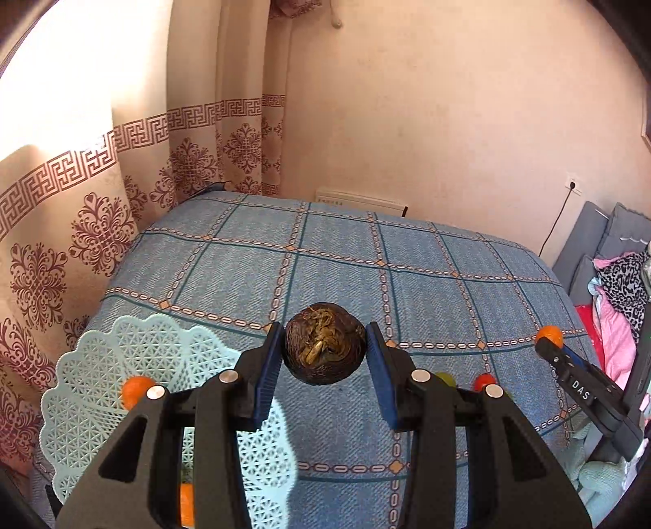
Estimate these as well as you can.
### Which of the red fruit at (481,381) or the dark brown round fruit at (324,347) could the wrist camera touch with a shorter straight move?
The dark brown round fruit

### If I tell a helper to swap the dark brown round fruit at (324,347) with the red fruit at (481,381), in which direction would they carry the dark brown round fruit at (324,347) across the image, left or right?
Right

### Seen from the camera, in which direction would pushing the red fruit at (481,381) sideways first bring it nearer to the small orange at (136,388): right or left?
Left

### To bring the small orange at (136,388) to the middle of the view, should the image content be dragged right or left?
Right

